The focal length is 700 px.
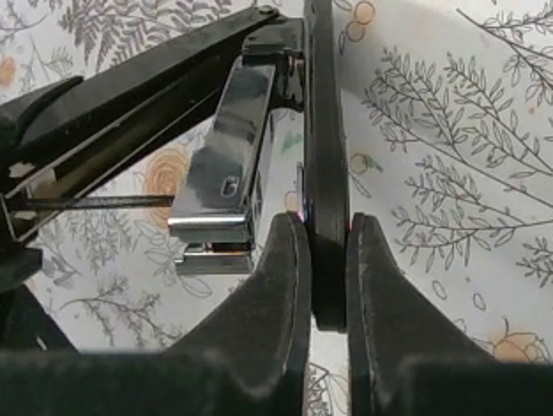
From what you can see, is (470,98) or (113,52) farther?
(113,52)

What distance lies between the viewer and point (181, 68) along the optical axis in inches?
7.96

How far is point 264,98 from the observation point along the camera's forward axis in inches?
7.22

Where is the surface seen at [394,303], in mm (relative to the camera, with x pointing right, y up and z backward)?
(16, -13, -95)

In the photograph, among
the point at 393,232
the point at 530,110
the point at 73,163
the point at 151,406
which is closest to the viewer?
the point at 151,406

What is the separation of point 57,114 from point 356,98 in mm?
125

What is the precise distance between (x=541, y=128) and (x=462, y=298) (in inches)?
2.55

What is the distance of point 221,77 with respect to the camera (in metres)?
0.216

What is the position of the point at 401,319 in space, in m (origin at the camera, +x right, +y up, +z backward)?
(0.016, -0.014, -0.089)

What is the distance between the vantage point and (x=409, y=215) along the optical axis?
0.831 ft

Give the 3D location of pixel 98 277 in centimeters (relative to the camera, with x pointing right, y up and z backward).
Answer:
(-9.4, -3.6, -38.3)

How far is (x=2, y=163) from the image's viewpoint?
16.4 centimetres

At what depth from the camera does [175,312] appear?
0.342 metres

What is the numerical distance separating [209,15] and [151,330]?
0.155 metres

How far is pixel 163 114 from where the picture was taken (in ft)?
0.666

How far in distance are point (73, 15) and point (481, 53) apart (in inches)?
9.98

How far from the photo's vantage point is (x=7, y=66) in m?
0.444

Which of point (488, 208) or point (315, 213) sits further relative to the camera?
point (488, 208)

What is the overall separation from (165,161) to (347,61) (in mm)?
116

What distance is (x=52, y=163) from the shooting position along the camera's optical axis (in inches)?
6.85

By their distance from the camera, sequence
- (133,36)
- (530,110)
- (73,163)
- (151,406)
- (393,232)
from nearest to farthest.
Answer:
1. (151,406)
2. (73,163)
3. (530,110)
4. (393,232)
5. (133,36)

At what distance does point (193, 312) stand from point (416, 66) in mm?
158

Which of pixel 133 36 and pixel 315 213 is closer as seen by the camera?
pixel 315 213
